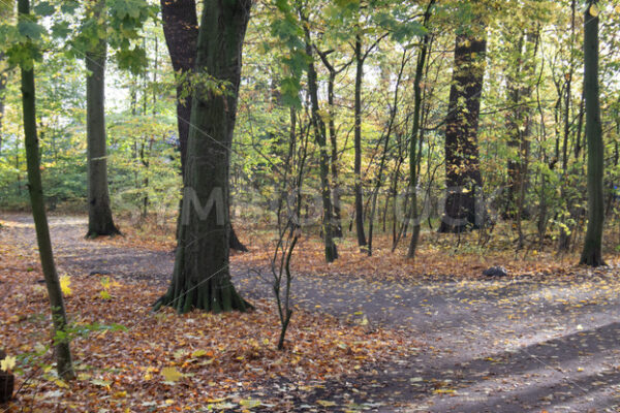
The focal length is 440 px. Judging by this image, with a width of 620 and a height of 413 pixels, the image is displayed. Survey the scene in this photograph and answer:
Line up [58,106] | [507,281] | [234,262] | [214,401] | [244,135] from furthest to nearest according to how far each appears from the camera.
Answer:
[58,106]
[244,135]
[234,262]
[507,281]
[214,401]

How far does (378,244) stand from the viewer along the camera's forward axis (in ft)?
52.4

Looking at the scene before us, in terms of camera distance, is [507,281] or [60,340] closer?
[60,340]

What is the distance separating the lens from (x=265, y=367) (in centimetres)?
450

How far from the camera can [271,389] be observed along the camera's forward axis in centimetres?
397

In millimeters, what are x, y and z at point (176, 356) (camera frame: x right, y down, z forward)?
(-1386, 1557, 4551)

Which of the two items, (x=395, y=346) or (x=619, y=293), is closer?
(x=395, y=346)

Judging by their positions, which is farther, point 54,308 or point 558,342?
point 558,342

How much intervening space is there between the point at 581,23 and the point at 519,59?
1.65 m

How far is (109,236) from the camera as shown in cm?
1439

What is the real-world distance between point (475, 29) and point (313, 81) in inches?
152

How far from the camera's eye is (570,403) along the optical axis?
3.55m

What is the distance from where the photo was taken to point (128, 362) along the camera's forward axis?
4.31 meters

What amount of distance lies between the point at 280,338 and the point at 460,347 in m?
2.20

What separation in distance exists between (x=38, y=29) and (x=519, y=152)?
441 inches

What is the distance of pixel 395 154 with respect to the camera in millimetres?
17297

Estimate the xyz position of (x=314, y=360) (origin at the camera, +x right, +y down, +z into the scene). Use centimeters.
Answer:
(5, 167, 474)

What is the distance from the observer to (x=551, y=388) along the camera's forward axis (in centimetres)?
388

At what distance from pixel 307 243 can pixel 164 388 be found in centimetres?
1282

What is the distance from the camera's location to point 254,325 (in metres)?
5.91

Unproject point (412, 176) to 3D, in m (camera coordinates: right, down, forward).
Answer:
(2.57, -0.76, 10.98)

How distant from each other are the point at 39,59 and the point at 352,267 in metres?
9.07

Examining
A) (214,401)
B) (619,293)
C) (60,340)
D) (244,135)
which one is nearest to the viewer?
(60,340)
